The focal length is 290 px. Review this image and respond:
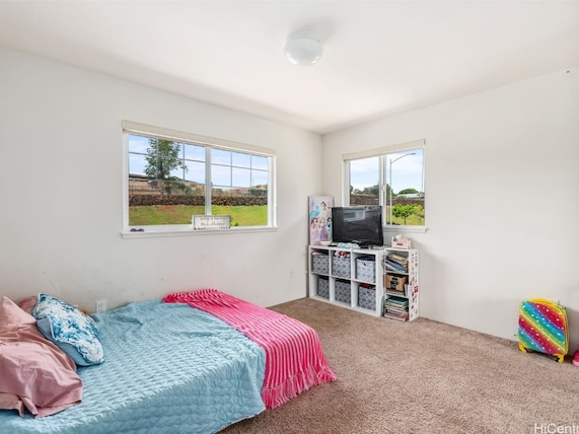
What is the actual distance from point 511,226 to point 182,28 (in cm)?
327

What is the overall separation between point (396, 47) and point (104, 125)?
2.54 m

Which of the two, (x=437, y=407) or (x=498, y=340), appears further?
(x=498, y=340)

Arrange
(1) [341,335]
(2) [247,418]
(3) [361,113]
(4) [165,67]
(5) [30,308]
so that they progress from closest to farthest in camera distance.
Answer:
(2) [247,418] → (5) [30,308] → (4) [165,67] → (1) [341,335] → (3) [361,113]

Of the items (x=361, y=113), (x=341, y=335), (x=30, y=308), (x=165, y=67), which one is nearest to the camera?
(x=30, y=308)

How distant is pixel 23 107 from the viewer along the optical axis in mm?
2288

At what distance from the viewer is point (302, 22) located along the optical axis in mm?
1920

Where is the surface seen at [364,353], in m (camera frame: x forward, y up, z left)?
(2.57, -1.20, -0.66)

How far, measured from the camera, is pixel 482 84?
110 inches

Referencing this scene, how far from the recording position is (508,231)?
2815 mm

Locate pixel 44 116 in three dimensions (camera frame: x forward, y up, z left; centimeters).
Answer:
(237, 81, 196)

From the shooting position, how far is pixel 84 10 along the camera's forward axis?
5.98 ft

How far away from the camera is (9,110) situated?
2.24m

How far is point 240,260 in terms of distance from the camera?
3.58m

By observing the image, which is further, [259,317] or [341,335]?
[341,335]

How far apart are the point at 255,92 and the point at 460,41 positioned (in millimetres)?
1834

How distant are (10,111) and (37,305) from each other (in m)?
1.48

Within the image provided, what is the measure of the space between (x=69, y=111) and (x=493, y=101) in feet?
12.8

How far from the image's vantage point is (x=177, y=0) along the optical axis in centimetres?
175

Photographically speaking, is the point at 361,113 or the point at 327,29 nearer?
the point at 327,29

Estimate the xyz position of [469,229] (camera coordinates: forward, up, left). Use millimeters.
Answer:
(3072, -134, -1906)

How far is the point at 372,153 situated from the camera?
154 inches

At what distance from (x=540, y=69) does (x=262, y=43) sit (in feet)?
7.83
